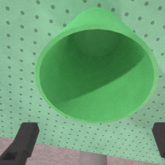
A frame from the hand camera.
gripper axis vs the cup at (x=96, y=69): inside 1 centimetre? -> No
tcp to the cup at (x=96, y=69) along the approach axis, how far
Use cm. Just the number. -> 10.2
